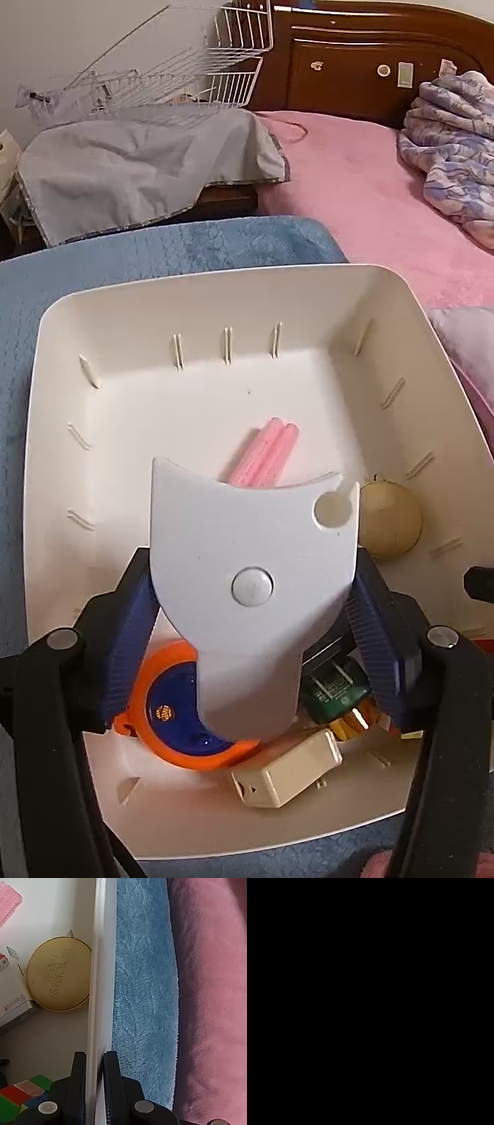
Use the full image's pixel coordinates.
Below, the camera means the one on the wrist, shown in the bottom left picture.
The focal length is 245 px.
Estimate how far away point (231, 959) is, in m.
0.289
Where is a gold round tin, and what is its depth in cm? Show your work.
Location: (59, 974)
Edges: (56, 1011), (59, 937)
Apparent size = √((59 − 56)² + (1011 − 937)²) = 74 px
Actual size ≈ 5.2 cm
Depth = focal length × actual size ÷ apparent size = 245 × 5.2 ÷ 74 = 17.2 cm
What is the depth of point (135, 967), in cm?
17.2
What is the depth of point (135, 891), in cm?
17.9
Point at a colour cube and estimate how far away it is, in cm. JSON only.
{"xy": [21, 1093], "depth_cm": 13.3}
